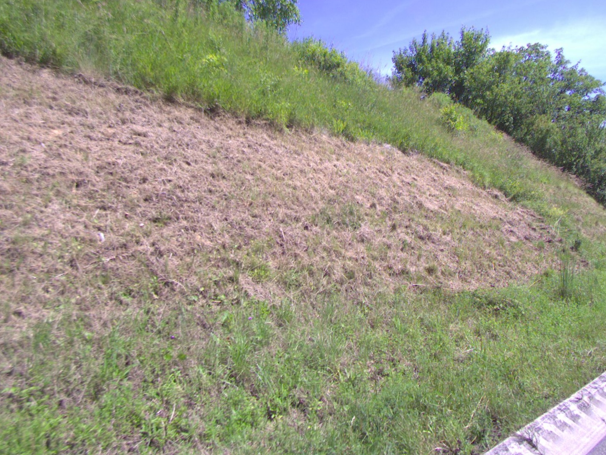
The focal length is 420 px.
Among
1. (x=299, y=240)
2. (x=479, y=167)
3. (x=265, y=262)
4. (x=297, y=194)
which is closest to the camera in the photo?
(x=265, y=262)

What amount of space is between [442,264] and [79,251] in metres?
4.64

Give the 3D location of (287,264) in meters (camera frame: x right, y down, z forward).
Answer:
(-0.16, 0.38, 4.48)

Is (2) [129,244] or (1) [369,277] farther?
(1) [369,277]

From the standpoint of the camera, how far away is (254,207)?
5.20m

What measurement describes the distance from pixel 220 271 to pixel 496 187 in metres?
9.42

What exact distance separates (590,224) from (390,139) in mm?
6949

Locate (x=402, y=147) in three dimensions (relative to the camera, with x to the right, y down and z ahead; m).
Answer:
(2.48, -1.91, 10.42)

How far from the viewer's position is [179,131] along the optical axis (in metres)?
6.00

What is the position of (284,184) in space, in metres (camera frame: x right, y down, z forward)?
(-0.26, -0.59, 6.05)

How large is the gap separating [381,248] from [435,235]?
62.0 inches

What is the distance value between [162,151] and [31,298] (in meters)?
2.78

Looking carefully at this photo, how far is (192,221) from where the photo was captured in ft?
14.5

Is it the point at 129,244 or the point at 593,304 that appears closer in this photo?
the point at 129,244

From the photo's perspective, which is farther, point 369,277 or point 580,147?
point 580,147

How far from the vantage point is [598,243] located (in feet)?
33.6

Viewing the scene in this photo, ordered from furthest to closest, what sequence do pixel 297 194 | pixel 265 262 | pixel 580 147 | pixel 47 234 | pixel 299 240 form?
pixel 580 147 > pixel 297 194 > pixel 299 240 > pixel 265 262 > pixel 47 234

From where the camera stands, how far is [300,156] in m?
7.15

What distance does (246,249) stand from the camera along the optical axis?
4.43 meters

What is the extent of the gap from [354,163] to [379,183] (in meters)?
0.64

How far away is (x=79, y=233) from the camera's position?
3669mm

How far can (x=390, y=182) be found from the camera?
26.2 ft

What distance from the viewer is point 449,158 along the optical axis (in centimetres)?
1087
